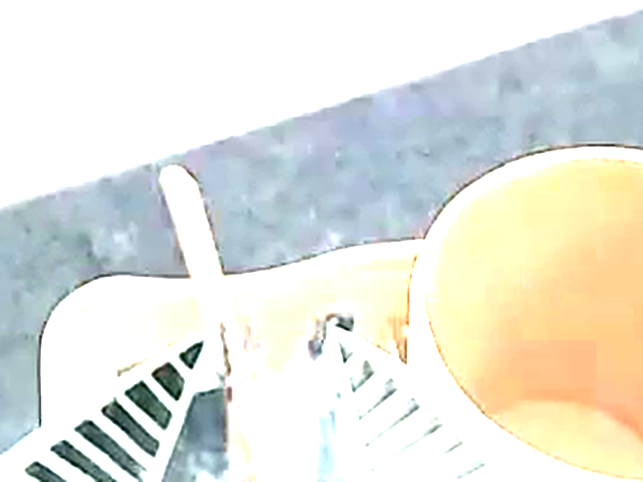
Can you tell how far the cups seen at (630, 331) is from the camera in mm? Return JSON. {"value_mm": 238}
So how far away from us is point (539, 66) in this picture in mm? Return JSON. {"value_mm": 523}
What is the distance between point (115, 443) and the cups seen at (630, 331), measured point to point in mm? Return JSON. {"value_mm": 155}
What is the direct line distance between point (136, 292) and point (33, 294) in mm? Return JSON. {"value_mm": 214}
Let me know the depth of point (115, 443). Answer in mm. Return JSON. {"value_mm": 111}
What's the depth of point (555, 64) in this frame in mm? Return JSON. {"value_mm": 523}
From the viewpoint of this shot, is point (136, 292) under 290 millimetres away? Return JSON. {"value": true}
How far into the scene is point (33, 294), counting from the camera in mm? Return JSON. {"value_mm": 418}
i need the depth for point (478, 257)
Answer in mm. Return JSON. {"value_mm": 217}
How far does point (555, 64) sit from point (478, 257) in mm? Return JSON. {"value_mm": 330}
